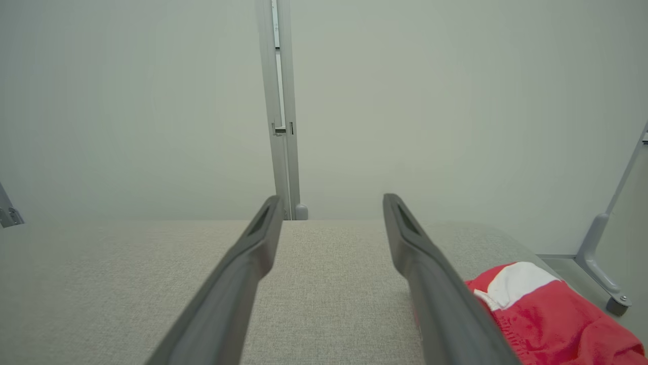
depth of the spot at x=395, y=52: 0.547 m
depth of the spot at x=239, y=147: 0.677 m
depth of the spot at x=445, y=61: 0.541 m
depth of the spot at x=271, y=62: 0.584 m
